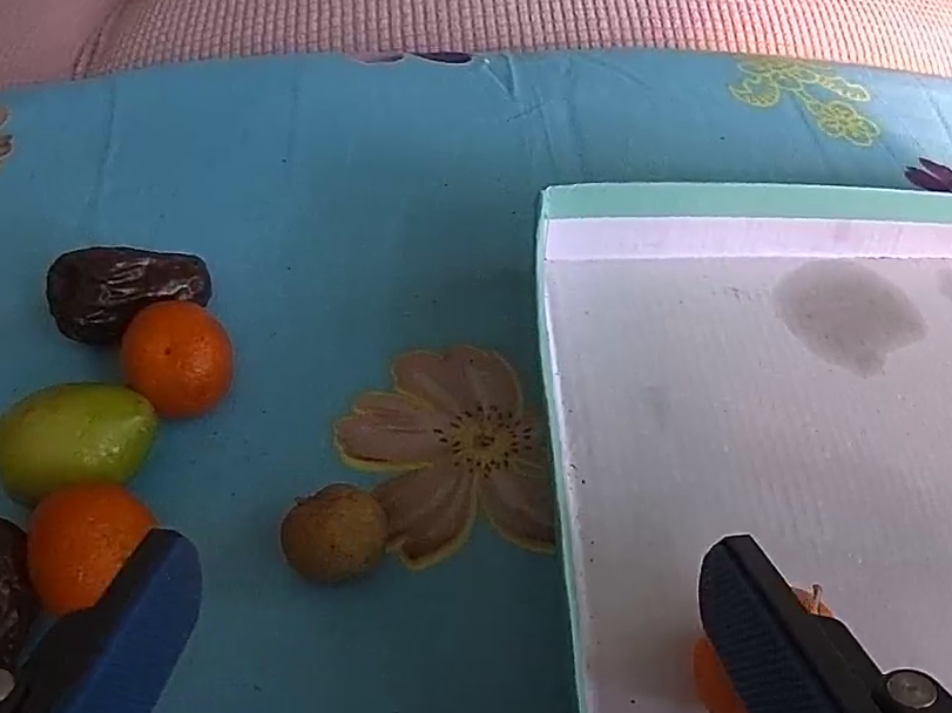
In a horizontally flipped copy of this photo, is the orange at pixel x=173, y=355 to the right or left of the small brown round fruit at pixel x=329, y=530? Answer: right
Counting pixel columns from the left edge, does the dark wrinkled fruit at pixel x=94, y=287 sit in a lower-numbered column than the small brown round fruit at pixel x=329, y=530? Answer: yes
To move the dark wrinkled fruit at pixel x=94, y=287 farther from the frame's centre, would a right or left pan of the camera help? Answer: right
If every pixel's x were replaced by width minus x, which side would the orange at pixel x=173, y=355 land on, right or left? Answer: right
